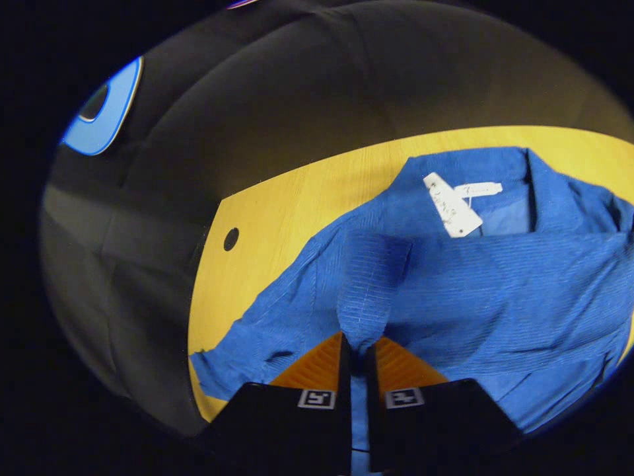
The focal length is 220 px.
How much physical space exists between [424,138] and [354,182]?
0.470 feet

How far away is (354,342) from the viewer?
12.2 cm

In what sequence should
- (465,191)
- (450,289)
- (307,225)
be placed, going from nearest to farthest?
(450,289)
(465,191)
(307,225)

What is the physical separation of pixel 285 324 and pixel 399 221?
8.15 inches

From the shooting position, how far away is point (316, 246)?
0.908 feet

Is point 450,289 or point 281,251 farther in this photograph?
point 281,251

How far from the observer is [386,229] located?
23.2 centimetres

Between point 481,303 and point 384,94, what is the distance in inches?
11.19

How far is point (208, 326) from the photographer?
0.40m

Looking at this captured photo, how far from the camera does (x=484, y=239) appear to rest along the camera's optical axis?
0.500 ft

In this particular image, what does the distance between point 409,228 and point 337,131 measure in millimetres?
201

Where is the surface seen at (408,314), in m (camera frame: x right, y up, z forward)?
(0.082, -0.080, 0.169)

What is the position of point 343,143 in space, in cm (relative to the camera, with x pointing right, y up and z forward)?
(3.9, 17.8, 31.8)

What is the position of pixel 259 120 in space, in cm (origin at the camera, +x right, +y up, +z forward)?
(-9.1, 19.4, 25.9)

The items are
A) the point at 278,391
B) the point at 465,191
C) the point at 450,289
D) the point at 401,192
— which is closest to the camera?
the point at 278,391

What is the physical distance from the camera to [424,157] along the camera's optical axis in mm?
238

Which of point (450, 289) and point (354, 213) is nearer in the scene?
point (450, 289)

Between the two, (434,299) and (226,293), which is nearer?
(434,299)

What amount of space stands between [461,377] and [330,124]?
37.9cm

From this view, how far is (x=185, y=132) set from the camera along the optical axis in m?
0.26

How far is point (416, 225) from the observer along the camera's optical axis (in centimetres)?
21.1

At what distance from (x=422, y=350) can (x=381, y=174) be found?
0.863ft

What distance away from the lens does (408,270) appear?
0.19m
